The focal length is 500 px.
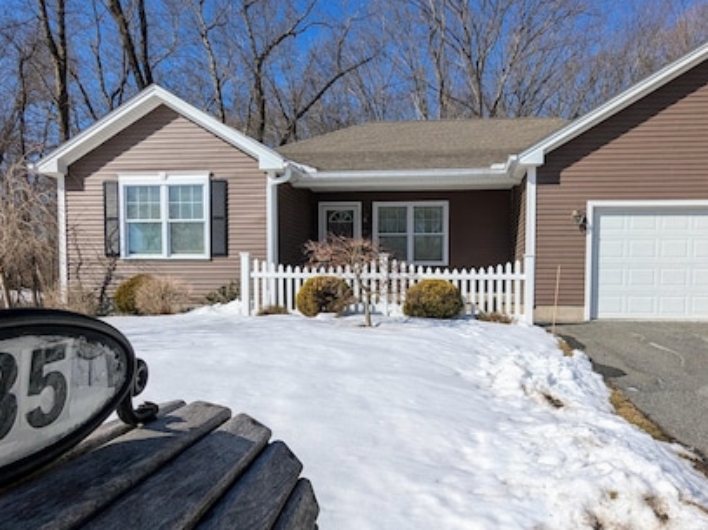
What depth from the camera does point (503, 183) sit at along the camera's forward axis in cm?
1062

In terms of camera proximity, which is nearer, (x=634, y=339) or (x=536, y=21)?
(x=634, y=339)

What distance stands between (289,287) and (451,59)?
657 inches

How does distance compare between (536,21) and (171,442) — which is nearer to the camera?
(171,442)

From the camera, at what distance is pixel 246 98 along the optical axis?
22.5 meters

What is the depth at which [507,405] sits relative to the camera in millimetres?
4121

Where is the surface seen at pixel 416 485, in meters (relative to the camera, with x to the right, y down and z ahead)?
(0.35, 1.22, 2.77)

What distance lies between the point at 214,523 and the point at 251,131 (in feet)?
74.5

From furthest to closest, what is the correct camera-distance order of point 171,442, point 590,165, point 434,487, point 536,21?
point 536,21 > point 590,165 > point 434,487 > point 171,442

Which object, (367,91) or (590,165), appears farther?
(367,91)

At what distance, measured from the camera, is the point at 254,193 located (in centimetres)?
1000

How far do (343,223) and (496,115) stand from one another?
12244 mm

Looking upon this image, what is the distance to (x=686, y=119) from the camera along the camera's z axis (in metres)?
8.46

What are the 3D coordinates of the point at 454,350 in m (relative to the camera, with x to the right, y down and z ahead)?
(1.22, 1.01, 5.93)

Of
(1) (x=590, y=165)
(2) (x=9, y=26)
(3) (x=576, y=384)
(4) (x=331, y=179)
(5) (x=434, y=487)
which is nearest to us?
(5) (x=434, y=487)

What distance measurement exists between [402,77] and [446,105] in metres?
2.46

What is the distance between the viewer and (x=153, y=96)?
10.0 meters

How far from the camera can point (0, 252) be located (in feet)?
27.6

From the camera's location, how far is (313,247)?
8.50 m

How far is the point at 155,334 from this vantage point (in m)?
6.76

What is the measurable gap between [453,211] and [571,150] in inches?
127

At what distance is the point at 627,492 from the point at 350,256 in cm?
578

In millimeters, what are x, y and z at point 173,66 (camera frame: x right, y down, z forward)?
(-7553, -8372, 21490)
